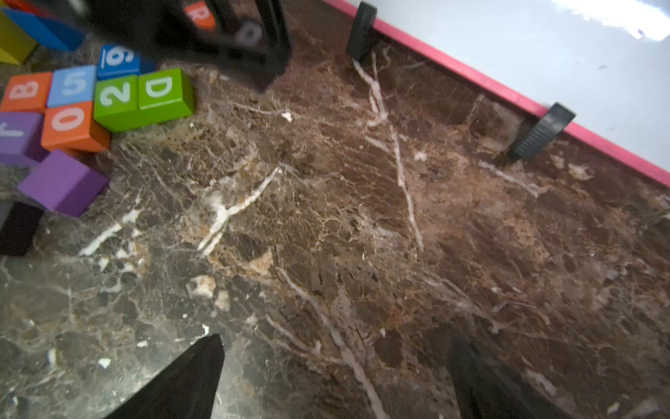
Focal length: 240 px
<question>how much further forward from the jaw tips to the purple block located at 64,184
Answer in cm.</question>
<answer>7.1cm</answer>
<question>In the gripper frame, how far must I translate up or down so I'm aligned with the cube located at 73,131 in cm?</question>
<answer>6.5cm up</answer>
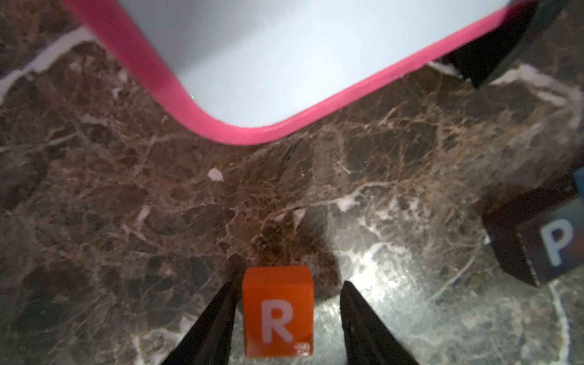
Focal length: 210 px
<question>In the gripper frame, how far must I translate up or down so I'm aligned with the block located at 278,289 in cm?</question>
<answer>1.2cm up</answer>
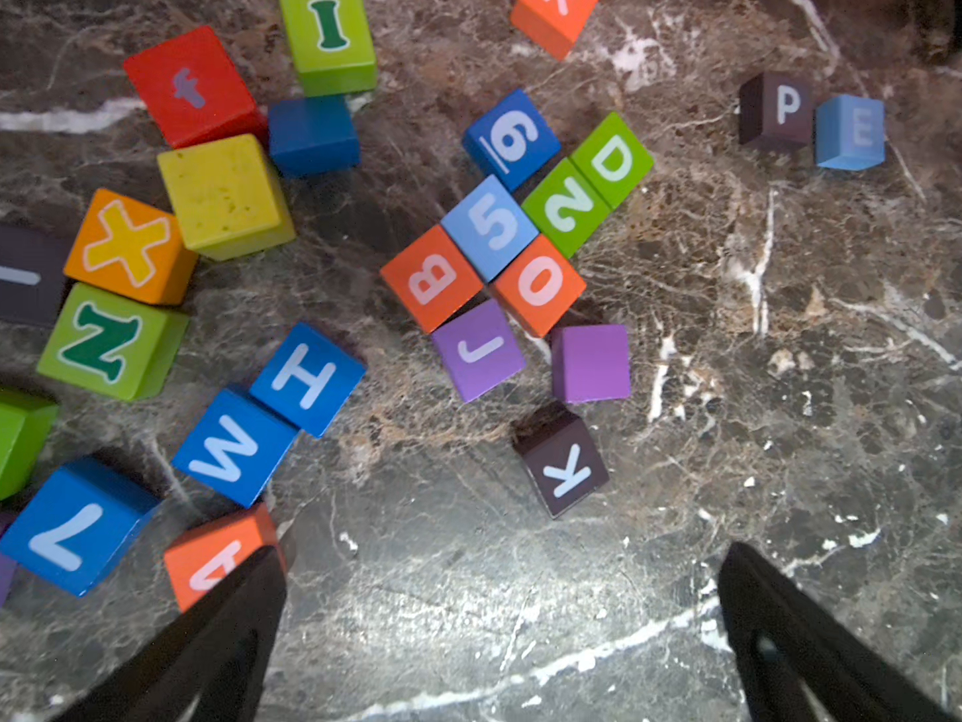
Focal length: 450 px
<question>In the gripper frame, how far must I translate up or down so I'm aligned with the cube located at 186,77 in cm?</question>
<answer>8.7cm up</answer>
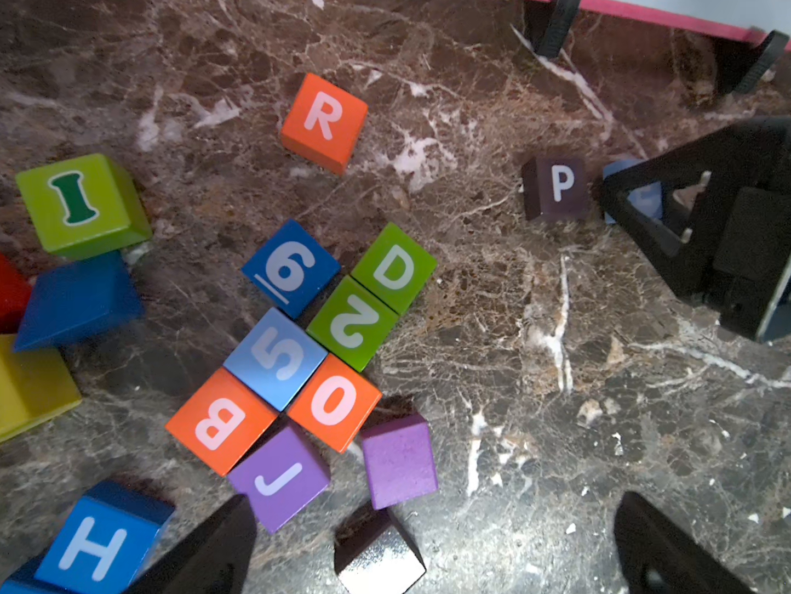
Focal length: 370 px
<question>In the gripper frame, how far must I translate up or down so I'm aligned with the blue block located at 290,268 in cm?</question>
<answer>3.0cm up</answer>
